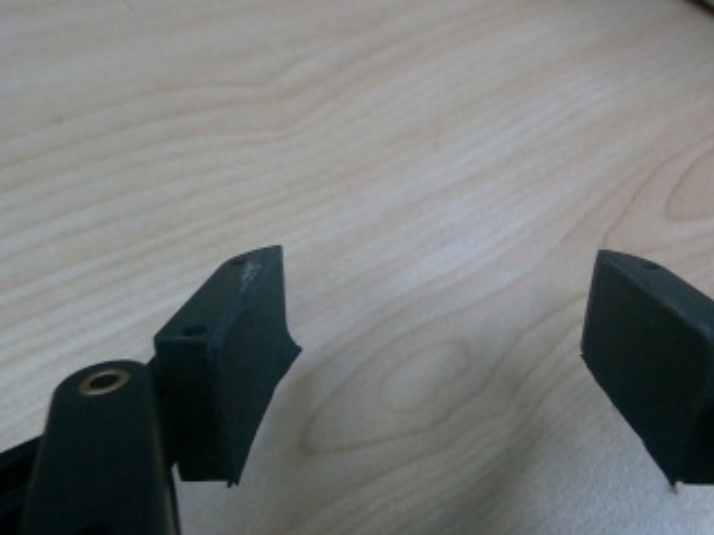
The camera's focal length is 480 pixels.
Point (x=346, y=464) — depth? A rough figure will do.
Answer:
About 0.10 m.
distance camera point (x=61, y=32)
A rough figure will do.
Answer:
About 0.19 m.
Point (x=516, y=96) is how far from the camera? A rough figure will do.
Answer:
About 0.17 m.
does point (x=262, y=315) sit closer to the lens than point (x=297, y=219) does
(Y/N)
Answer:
Y.
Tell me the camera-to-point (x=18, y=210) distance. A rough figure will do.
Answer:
About 0.14 m.
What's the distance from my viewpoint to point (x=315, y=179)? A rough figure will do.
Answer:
About 0.15 m.
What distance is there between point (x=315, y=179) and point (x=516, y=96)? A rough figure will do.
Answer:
About 0.08 m.
